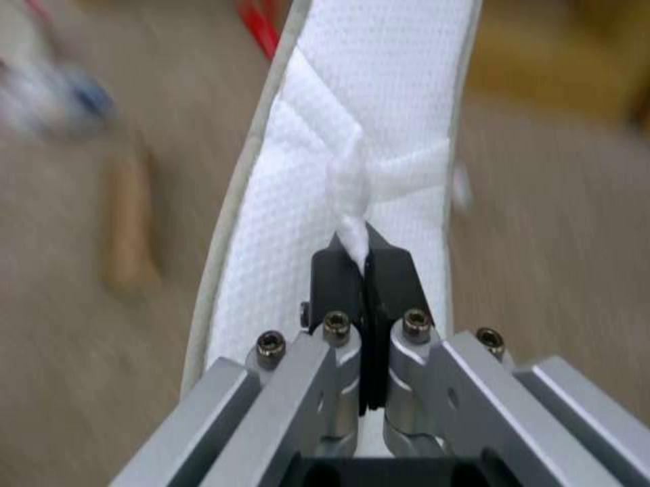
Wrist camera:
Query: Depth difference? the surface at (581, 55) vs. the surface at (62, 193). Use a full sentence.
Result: The depth gap between the surface at (62, 193) and the farther surface at (581, 55) is 0.188 m.
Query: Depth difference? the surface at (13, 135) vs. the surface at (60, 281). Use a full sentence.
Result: The depth gap between the surface at (60, 281) and the farther surface at (13, 135) is 0.122 m.
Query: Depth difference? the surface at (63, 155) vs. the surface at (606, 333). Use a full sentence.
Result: The depth gap between the surface at (606, 333) and the farther surface at (63, 155) is 0.080 m.
